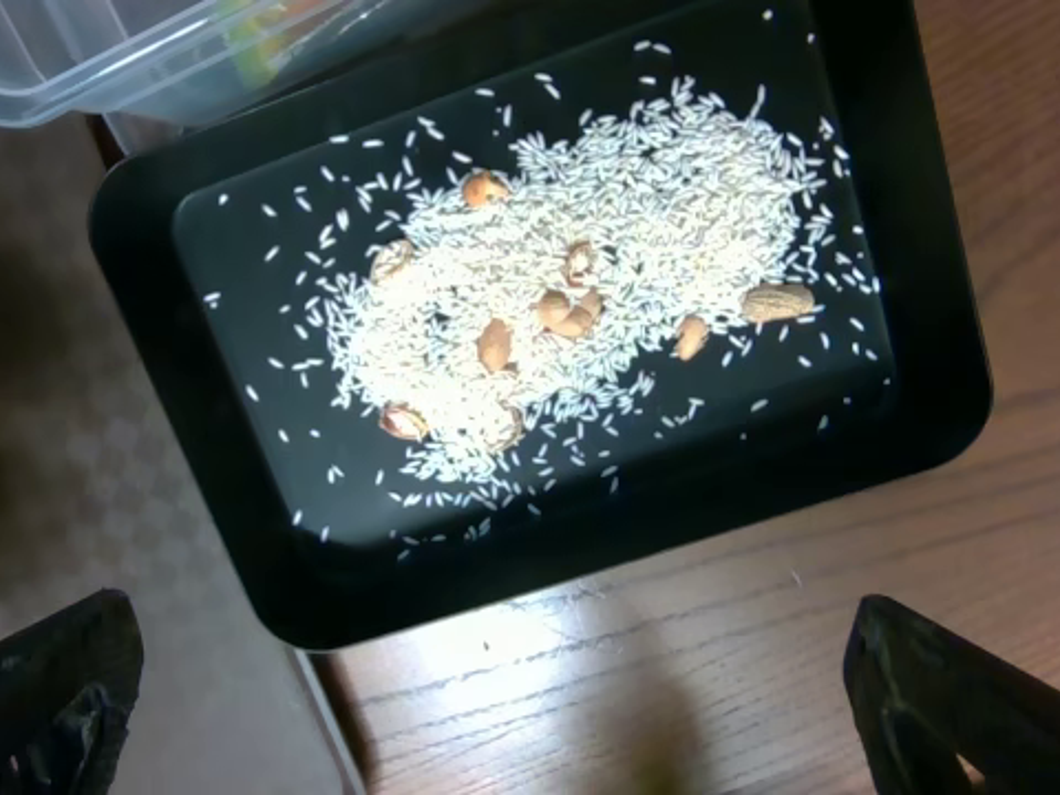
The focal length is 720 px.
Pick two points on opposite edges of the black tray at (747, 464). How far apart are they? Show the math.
True size ~ 27.4 cm
Edges: (166, 409), (944, 173)
Size in pixels = sqrt((944 - 166)**2 + (409 - 173)**2) = 813 px
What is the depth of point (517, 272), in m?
0.272
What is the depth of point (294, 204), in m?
0.272
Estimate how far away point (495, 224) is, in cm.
26.9
